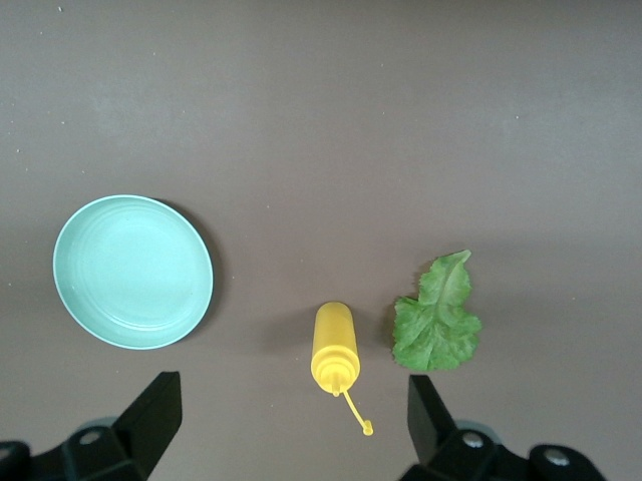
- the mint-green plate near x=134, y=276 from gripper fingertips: 16.0 in
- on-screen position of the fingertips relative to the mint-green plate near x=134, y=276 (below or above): below
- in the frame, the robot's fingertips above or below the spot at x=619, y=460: above
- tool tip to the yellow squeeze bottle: 8.1 in
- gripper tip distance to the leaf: 14.7 in
